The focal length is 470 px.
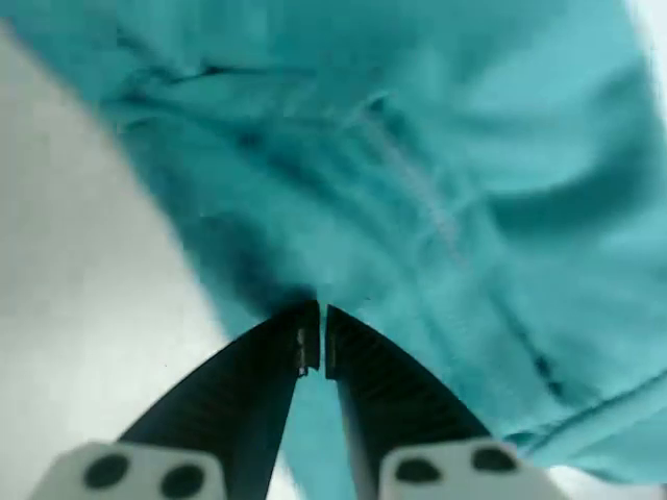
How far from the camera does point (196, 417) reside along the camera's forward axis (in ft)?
0.287

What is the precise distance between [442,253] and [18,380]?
14.1 cm

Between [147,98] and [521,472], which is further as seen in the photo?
[147,98]

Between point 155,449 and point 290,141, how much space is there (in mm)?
81

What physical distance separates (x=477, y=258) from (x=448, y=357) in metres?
0.034

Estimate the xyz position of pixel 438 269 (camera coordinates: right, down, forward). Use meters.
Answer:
(0.033, 0.008, 0.142)

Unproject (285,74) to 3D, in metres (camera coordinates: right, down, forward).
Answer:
(-0.011, -0.043, 0.121)

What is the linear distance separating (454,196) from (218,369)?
78mm

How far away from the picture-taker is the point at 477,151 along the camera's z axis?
0.420ft

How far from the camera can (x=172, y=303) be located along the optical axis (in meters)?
0.147

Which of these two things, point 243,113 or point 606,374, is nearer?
point 243,113

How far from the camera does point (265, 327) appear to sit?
0.118 m

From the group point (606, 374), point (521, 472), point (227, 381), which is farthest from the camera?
point (606, 374)

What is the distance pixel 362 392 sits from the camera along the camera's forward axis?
0.095m

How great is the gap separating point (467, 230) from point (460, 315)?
0.091 feet

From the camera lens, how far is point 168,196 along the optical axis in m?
0.131

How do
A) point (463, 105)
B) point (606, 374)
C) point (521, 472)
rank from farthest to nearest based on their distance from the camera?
1. point (606, 374)
2. point (463, 105)
3. point (521, 472)

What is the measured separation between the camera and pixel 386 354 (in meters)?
0.107

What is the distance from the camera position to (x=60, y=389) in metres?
0.156

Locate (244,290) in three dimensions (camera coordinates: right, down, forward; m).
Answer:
(-0.025, 0.014, 0.141)

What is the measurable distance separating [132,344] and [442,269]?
0.327ft

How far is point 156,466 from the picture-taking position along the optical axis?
0.240 feet

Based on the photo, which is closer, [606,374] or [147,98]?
[147,98]
